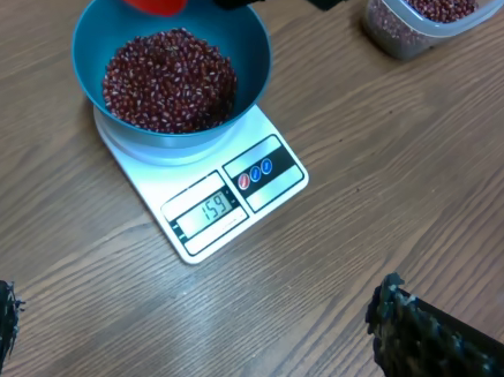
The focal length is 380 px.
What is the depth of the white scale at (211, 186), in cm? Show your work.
Actual size: about 14.9 cm
Edges: (138, 191), (260, 110)
Apparent size = sqrt((260 - 138)^2 + (191 - 110)^2) = 146 px
Distance = focal length * actual size / apparent size = 380 * 14.9 / 146 = 38.8 cm
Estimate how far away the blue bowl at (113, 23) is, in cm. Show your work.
Actual size: about 16.3 cm
Edges: (73, 66), (269, 71)
Apparent size = sqrt((269 - 73)^2 + (71 - 66)^2) = 196 px
Distance = focal length * actual size / apparent size = 380 * 16.3 / 196 = 31.6 cm
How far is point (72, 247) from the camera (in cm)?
34.3
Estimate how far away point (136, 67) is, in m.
0.35
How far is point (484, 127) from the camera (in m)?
0.44
